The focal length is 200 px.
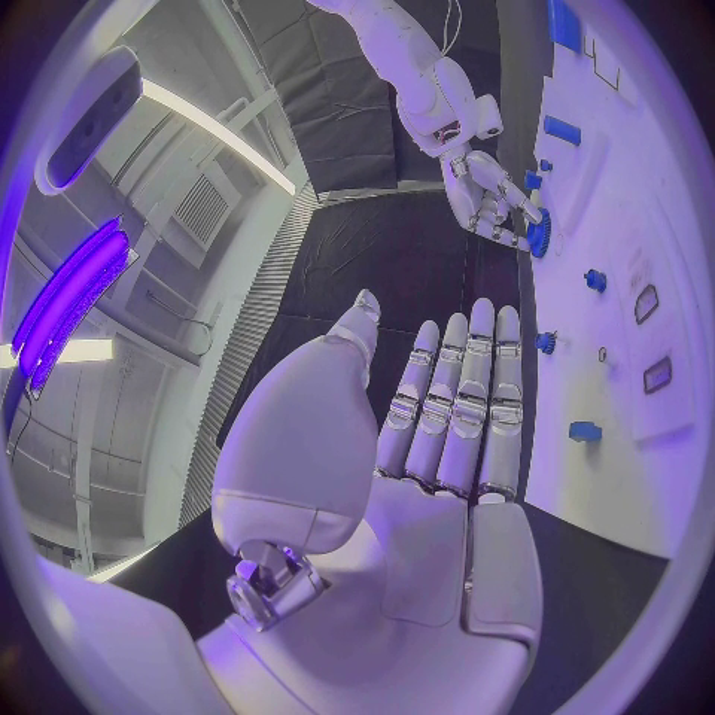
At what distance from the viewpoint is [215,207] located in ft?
5.228

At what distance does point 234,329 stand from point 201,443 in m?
0.740

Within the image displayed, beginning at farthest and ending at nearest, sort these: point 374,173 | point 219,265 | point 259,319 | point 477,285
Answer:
point 219,265 > point 259,319 > point 374,173 > point 477,285

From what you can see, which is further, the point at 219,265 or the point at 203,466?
the point at 219,265

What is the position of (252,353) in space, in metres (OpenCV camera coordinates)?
(-0.726, -0.030, 1.235)

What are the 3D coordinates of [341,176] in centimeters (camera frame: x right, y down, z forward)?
(-12.7, -95.0, 111.0)

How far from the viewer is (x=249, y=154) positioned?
3.732 feet

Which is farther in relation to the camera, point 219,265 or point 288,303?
point 219,265

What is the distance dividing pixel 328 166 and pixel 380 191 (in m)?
0.367

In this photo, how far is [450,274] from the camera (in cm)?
81.0

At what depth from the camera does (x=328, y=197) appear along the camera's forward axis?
53.95 inches

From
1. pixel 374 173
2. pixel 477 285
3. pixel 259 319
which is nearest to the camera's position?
pixel 477 285

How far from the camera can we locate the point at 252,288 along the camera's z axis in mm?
1492

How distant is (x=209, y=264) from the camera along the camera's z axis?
1.845 metres

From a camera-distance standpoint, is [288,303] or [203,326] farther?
[203,326]

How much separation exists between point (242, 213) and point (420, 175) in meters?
2.143

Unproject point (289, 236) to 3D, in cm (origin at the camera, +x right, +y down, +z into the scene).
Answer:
(-58.0, -79.9, 146.6)

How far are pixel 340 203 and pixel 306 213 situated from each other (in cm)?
34.5

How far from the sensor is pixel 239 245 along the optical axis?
180.7cm

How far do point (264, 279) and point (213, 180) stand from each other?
4.028 ft

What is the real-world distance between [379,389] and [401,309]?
1.001 feet

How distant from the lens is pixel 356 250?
3.587ft

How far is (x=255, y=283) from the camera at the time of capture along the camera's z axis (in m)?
1.491
